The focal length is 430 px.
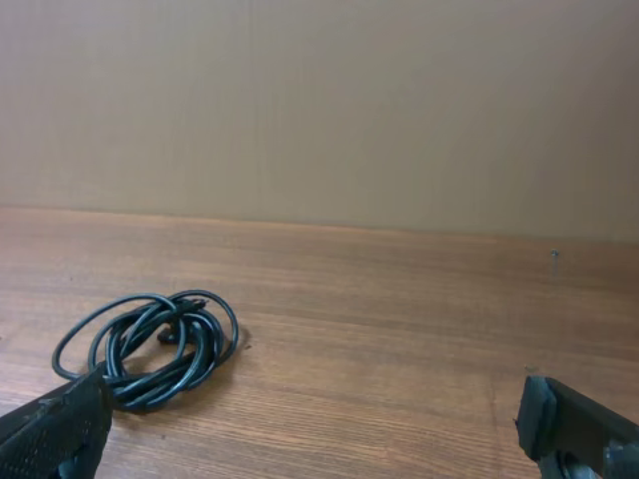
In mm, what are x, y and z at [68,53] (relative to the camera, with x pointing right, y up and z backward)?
(-362, 268, -618)

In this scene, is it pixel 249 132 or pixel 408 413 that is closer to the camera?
pixel 408 413

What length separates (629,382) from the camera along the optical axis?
348mm

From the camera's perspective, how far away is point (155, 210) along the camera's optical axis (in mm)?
700

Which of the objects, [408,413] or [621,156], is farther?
[621,156]

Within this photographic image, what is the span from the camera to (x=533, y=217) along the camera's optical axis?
1.925ft

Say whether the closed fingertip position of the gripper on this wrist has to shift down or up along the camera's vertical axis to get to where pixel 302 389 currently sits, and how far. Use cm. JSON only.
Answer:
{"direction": "down", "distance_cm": 8.7}

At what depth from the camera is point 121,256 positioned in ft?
1.864

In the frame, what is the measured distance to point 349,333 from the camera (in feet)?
1.357

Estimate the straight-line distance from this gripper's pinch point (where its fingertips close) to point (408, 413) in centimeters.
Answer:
25.9

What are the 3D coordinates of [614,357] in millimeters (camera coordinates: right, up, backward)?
(260, -104, -376)

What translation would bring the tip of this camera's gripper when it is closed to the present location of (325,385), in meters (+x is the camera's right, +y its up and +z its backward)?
(0.005, -0.084, -0.258)

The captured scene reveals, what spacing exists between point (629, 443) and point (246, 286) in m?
0.447

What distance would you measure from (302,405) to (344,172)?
0.361 meters

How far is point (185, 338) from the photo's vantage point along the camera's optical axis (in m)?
0.374

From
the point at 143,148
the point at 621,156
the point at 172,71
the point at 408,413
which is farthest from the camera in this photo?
the point at 143,148

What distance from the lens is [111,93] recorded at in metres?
0.631

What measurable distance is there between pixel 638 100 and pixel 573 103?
0.071 m

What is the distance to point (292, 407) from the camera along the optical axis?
1.092ft

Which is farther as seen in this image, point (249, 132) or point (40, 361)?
point (249, 132)

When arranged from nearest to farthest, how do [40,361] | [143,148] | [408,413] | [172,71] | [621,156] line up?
[408,413] → [40,361] → [621,156] → [172,71] → [143,148]

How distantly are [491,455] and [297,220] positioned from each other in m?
0.434

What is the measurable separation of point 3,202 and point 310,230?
21.99 inches

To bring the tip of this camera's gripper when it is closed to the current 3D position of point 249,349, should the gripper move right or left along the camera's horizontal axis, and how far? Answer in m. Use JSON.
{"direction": "left", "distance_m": 0.064}

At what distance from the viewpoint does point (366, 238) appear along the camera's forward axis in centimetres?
60.0

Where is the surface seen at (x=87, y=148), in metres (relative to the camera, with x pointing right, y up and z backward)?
(-0.365, 0.143, -0.677)

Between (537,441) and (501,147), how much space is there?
0.530 metres
